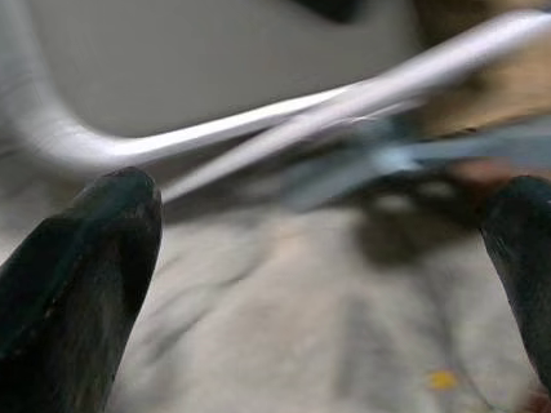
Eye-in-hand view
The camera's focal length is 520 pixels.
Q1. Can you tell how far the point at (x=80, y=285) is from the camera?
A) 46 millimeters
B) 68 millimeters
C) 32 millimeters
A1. B

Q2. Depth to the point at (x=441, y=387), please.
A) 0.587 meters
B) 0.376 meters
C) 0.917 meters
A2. C

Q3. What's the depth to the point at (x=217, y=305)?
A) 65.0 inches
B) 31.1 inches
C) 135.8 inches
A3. B

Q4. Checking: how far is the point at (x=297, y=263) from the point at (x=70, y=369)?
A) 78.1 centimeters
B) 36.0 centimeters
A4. A

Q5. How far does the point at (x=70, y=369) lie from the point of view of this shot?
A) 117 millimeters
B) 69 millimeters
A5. B

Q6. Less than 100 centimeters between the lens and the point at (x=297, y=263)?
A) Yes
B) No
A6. A

